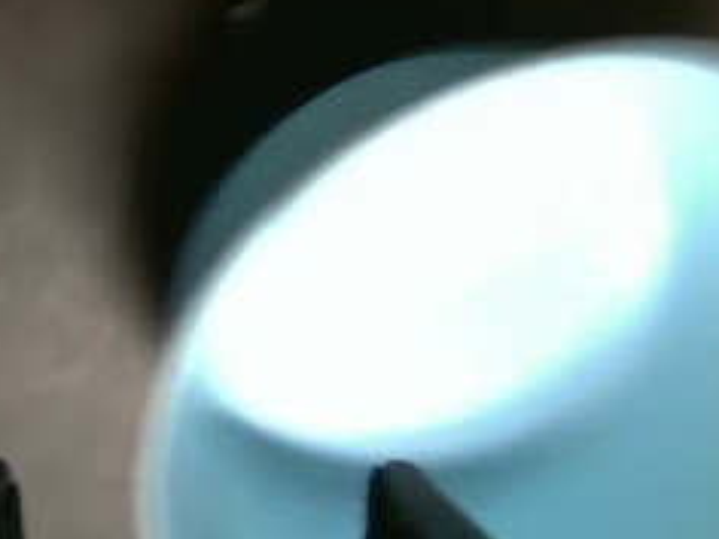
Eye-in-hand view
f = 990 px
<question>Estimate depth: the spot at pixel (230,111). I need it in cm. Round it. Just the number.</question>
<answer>16</answer>
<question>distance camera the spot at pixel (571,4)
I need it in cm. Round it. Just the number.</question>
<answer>17</answer>
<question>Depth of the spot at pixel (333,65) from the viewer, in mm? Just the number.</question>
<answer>162</answer>
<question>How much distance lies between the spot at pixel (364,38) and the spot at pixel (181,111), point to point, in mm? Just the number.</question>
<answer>32</answer>
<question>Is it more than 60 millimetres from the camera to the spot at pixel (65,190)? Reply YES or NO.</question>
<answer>YES</answer>
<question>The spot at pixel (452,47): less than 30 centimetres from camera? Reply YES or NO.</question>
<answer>YES</answer>
